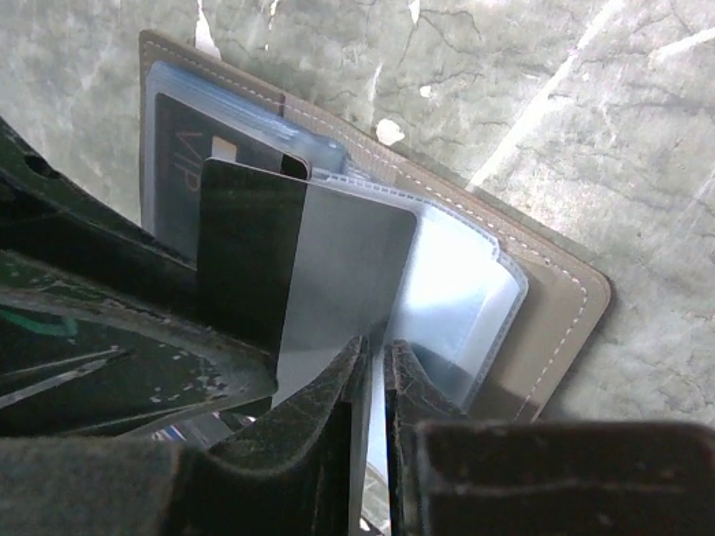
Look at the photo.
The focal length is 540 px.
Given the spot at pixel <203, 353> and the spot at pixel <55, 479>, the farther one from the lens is the spot at pixel <203, 353>.
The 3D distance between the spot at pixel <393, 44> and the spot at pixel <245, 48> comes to 0.06 metres.
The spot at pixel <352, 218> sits 0.14 metres from the camera.
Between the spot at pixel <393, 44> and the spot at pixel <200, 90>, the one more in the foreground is the spot at pixel <393, 44>.
